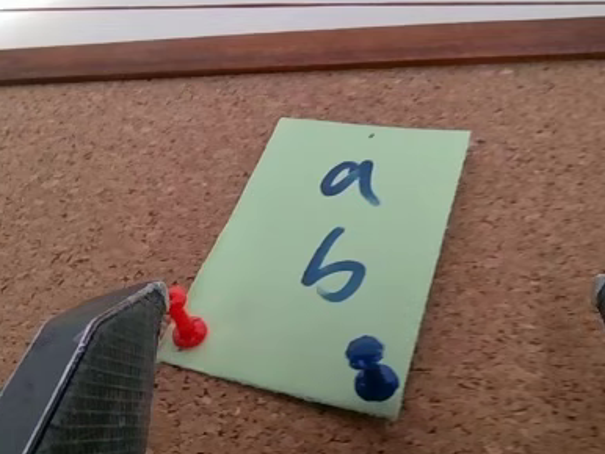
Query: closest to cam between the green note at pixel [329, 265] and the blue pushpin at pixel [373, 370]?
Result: the blue pushpin
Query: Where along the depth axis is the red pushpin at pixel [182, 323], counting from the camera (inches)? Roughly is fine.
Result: about 5 inches
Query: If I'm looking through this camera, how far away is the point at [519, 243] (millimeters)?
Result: about 139 millimeters
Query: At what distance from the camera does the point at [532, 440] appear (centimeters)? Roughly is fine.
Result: about 11 centimeters
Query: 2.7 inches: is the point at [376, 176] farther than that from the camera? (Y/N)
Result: Y
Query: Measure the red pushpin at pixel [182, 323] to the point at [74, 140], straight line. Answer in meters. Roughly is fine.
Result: about 0.08 meters
